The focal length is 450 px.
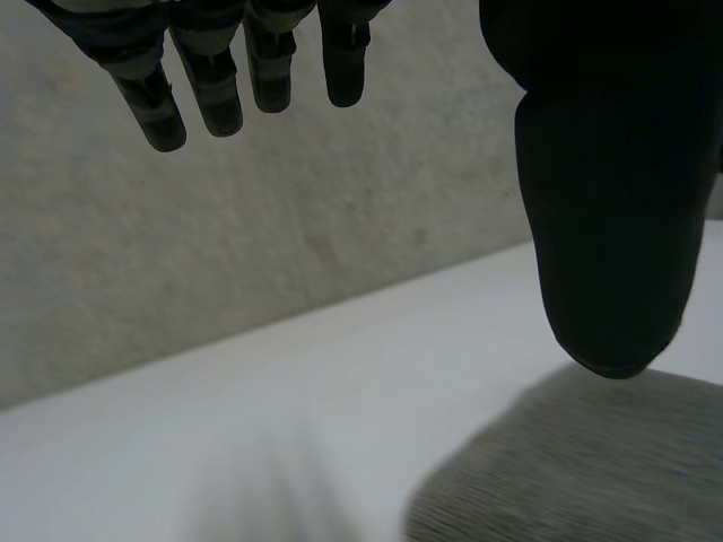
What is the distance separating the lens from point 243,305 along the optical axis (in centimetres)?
69.4

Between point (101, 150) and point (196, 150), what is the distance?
122mm

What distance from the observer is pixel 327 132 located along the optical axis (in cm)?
70.4

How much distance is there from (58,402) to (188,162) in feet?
1.211

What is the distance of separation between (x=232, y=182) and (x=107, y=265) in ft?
0.690

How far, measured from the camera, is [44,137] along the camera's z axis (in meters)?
0.572

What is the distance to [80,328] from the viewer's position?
2.026 ft

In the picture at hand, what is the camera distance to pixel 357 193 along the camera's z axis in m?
0.737

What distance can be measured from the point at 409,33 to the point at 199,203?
1.447ft

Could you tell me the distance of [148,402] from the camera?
0.519m

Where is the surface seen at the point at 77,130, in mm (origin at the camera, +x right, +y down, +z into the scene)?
(-379, -192, 584)

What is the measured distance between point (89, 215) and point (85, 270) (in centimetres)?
7.7

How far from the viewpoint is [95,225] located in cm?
60.6

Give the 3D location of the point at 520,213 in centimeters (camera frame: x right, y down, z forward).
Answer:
(30.8, -11.9, 86.6)

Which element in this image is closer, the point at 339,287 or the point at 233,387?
the point at 233,387

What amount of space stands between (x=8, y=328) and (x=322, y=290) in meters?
0.436

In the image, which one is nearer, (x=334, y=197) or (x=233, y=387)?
(x=233, y=387)

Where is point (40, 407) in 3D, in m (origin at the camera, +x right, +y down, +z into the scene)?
(-0.427, 0.175, 0.581)

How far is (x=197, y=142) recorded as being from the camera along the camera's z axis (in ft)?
2.094

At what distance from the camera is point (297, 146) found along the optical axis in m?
0.691
